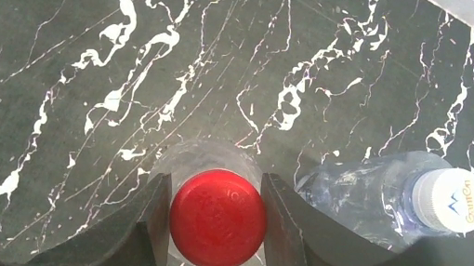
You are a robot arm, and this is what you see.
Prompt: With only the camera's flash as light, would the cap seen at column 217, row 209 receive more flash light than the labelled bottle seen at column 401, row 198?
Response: yes

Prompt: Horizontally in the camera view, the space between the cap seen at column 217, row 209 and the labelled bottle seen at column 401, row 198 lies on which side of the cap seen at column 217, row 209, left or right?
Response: right

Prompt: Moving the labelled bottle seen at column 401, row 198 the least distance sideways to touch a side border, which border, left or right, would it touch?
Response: right

